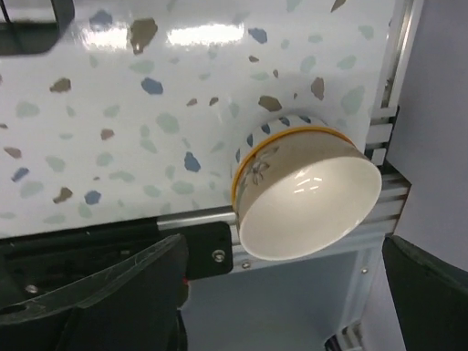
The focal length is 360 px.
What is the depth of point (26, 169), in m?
0.27
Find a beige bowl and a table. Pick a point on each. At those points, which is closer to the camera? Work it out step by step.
Beige bowl: at (302, 190), depth ≈ 31.0 cm
Table: at (124, 103), depth ≈ 26.5 cm
Compare the depths: 26.5 < 31.0
Answer: table
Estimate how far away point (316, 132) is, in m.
0.26
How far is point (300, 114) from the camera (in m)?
0.31
